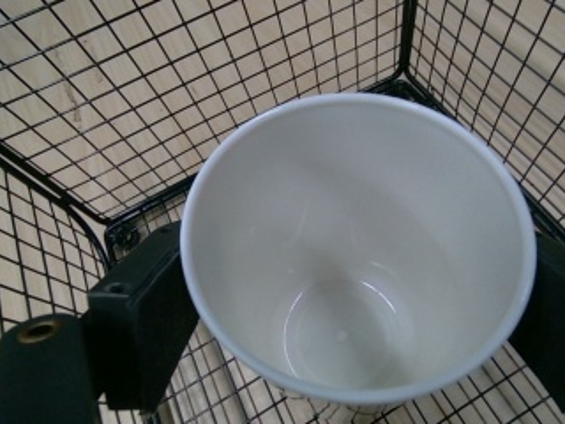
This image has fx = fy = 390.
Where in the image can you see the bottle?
not in view

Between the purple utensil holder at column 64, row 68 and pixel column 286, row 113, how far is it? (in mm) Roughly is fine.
not in view

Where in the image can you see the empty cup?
column 355, row 248

